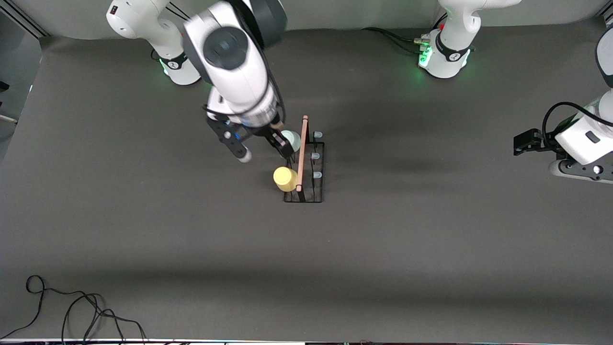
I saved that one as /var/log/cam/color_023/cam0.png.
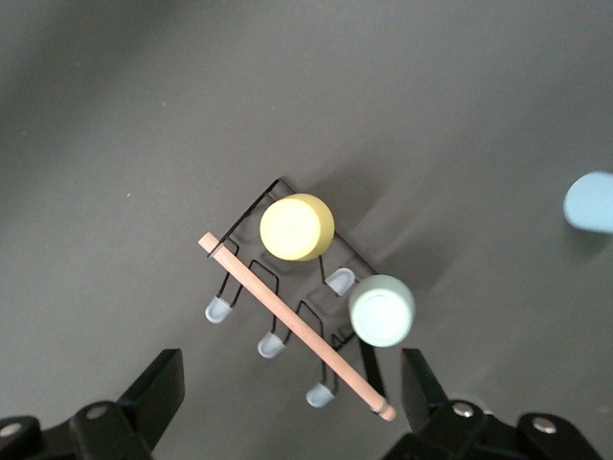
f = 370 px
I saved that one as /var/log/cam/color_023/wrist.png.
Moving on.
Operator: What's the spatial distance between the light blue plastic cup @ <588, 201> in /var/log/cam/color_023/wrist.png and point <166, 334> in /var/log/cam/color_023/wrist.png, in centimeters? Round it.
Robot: 58
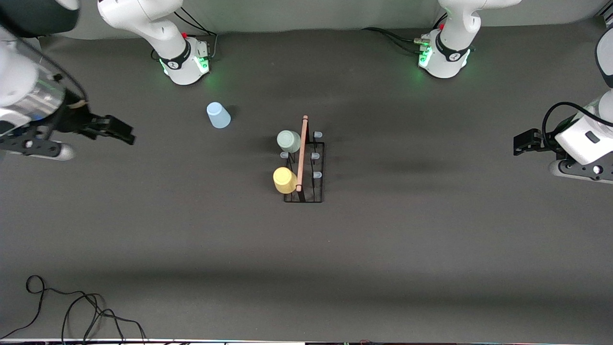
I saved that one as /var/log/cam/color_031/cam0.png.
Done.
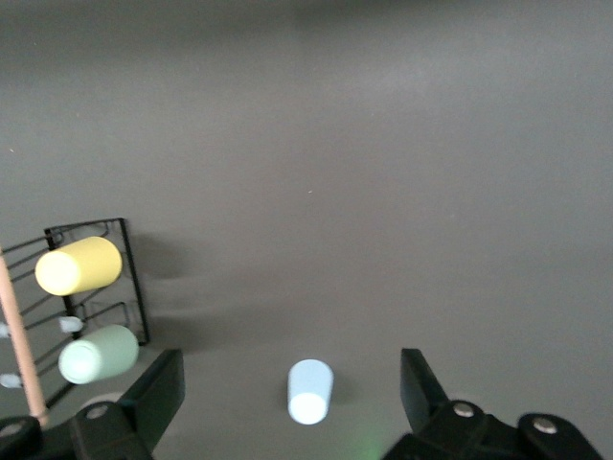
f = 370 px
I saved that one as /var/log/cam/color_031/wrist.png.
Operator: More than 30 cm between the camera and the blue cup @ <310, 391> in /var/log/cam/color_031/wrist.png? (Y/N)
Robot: Y
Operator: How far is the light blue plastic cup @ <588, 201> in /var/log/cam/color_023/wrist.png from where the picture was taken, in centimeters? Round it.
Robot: 45
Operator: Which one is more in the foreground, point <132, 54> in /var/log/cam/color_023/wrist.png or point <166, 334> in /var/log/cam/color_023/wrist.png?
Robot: point <132, 54> in /var/log/cam/color_023/wrist.png
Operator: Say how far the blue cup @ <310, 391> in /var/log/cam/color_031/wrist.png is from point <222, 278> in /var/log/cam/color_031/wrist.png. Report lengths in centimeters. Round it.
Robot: 23
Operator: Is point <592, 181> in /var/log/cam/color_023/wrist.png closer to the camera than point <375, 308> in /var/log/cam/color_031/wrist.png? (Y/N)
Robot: Y
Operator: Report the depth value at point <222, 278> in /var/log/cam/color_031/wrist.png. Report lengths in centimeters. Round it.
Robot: 62
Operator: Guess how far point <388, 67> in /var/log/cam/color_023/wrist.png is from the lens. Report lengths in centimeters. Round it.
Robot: 45
